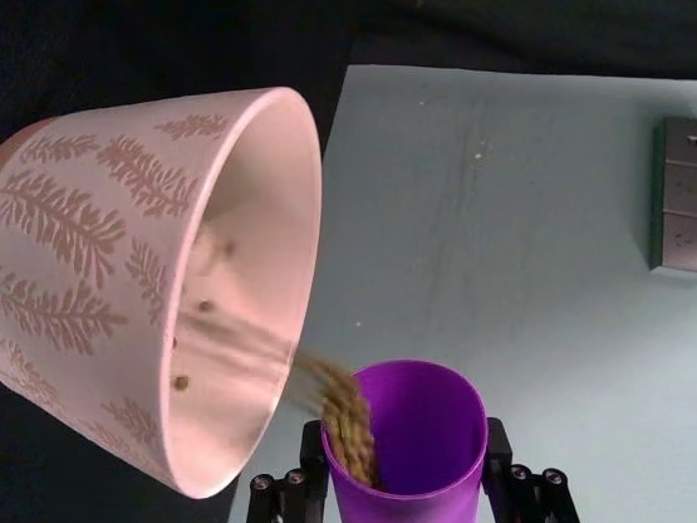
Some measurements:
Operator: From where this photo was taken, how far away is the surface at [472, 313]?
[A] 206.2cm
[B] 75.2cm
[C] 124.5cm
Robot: B
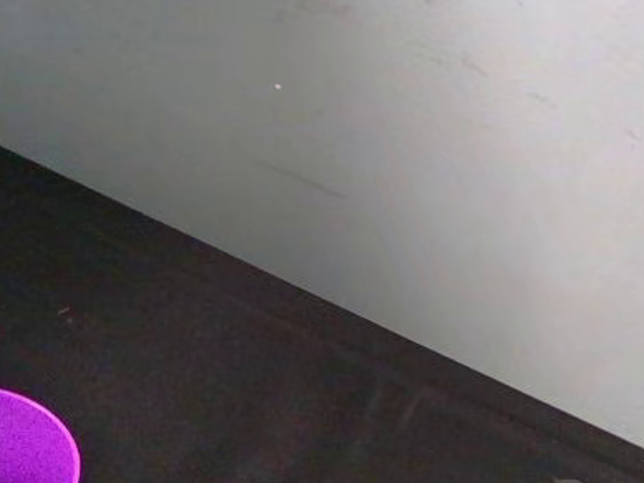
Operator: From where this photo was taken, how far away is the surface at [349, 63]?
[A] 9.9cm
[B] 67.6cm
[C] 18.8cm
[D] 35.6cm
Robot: B
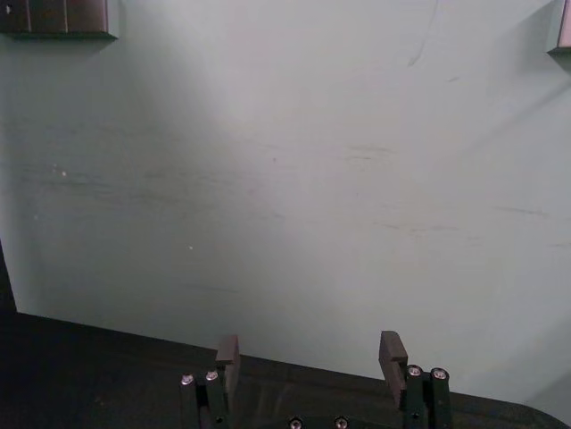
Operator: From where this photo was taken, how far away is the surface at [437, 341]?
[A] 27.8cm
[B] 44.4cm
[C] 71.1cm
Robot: C
